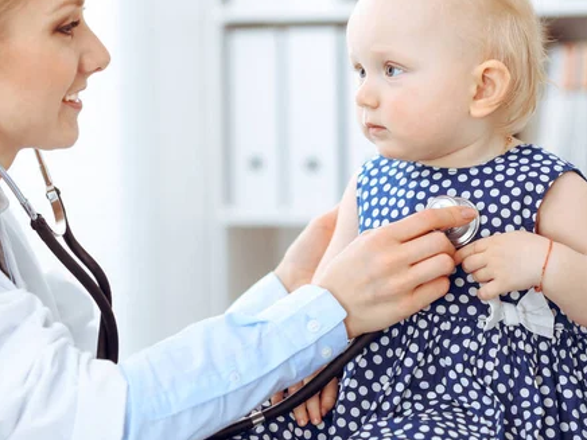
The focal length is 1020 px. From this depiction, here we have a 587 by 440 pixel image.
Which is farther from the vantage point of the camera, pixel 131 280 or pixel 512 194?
pixel 131 280

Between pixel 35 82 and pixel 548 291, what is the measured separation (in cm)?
62

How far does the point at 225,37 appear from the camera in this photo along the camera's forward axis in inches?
99.2

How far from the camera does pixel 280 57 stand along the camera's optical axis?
8.07 feet

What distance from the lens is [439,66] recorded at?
1184mm

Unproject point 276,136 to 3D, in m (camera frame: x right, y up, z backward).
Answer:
(-0.04, 0.20, -2.48)

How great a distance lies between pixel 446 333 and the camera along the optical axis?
1170 millimetres

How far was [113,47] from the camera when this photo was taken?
7.25 feet

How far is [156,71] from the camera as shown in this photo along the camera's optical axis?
2446 mm

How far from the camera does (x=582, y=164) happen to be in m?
2.42

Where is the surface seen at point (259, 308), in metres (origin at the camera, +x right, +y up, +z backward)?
(-0.05, -0.12, -1.40)

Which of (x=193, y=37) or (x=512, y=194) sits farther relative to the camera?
(x=193, y=37)

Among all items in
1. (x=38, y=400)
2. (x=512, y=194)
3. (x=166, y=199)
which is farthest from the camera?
(x=166, y=199)

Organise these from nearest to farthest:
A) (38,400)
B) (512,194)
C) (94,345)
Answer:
(38,400)
(512,194)
(94,345)

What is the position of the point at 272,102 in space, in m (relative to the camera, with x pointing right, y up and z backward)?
(-0.05, 0.28, -2.47)

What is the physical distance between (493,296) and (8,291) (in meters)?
0.52

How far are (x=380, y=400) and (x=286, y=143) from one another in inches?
54.7

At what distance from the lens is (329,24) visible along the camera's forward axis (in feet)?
8.41

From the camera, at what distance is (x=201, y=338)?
1.07 metres

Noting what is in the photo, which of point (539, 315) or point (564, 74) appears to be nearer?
point (539, 315)

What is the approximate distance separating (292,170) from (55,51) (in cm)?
133

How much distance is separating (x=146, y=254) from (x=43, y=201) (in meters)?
0.50

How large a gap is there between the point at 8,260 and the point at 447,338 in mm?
570
